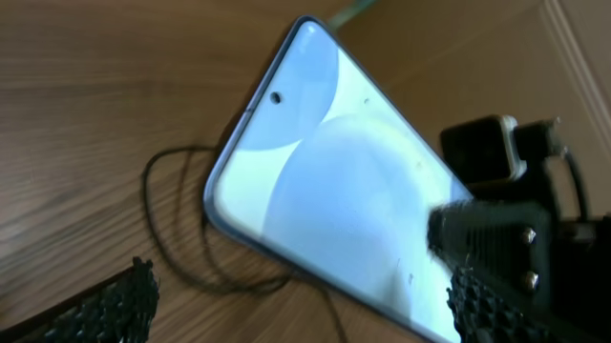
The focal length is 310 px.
<question>camera to the spot at (493, 215) distance pls
(Unit: cm)</question>
<answer>Around 14.3 cm</answer>
<question>which one is more distant the spot at (296, 69) or the spot at (186, 272)</question>
<answer>The spot at (186, 272)</answer>
<question>Camera distance of the spot at (382, 144), in cm?</question>
<answer>Around 11.1 cm</answer>
<question>What's the distance from my viewpoint to the spot at (506, 199), in cm?</question>
<answer>Around 19.0 cm</answer>
<question>Less than 80 cm from the camera: is that where the spot at (113, 99) is? Return a boolean.</question>
<answer>True</answer>
<question>depth of the spot at (583, 42)
(Unit: cm)</question>
<answer>Around 64.7 cm</answer>
